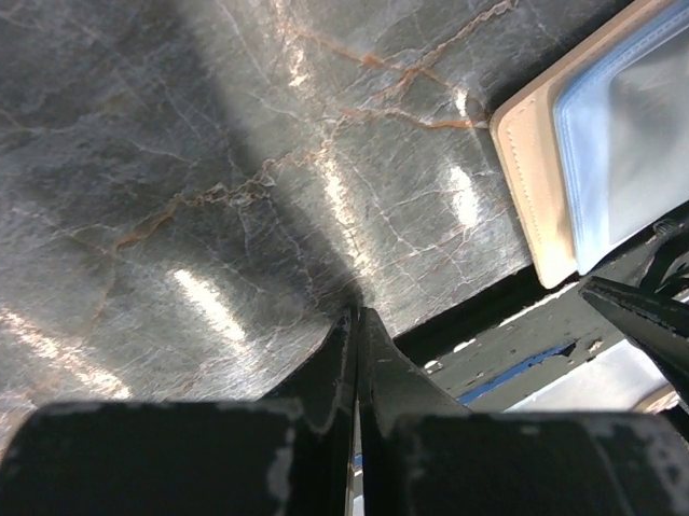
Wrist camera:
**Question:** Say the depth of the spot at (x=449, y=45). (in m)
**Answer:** 0.097 m

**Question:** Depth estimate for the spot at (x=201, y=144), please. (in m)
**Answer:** 0.089 m

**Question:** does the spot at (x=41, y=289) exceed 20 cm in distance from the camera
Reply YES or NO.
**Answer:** NO

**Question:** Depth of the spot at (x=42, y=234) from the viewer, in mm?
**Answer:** 89 mm

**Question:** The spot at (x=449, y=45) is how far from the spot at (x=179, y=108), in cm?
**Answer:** 5.6 cm

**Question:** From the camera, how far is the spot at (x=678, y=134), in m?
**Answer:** 0.142 m

